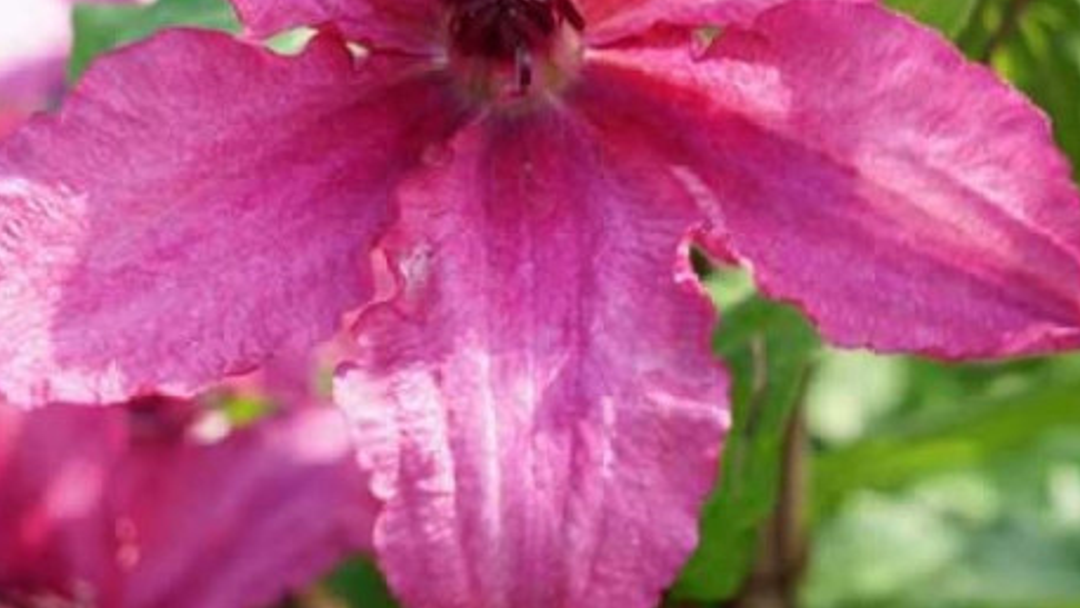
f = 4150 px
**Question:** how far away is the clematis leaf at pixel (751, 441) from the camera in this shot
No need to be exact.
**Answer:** The depth is 52 centimetres.

